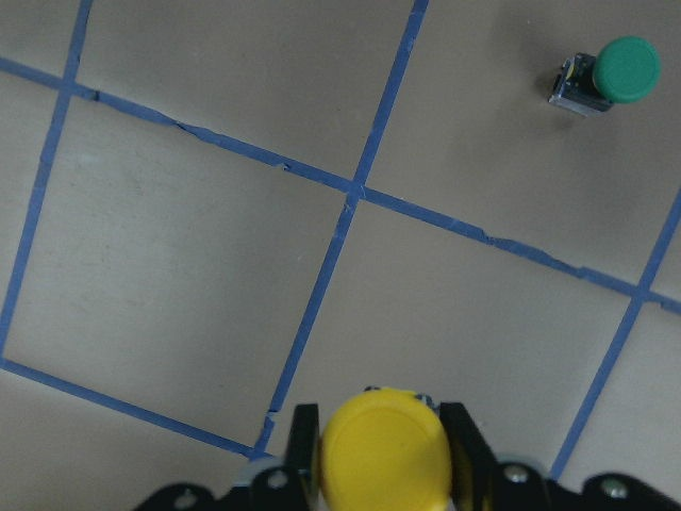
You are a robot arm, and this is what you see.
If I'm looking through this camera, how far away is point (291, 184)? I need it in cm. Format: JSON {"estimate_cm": 38.8}
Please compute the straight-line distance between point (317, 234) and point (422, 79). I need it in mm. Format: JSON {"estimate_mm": 143}
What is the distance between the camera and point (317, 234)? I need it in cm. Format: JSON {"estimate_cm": 39.3}
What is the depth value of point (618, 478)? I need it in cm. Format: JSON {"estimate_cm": 10.8}
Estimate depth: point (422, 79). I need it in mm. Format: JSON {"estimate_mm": 371}
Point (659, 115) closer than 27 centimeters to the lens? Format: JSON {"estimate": false}
